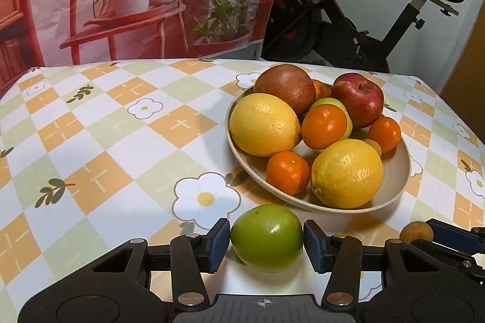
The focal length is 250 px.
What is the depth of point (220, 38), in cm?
98.2
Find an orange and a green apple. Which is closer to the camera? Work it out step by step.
Orange: pixel (288, 170), depth: about 19.6 cm
Green apple: pixel (267, 234), depth: about 13.6 cm
Compare the depths: 13.6 < 19.6
Closer to the camera: green apple
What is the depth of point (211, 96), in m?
0.303
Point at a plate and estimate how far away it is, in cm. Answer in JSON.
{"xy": [397, 161], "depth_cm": 24.6}
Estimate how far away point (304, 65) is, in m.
0.416
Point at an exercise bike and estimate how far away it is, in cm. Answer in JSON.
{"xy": [297, 30], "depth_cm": 116.0}
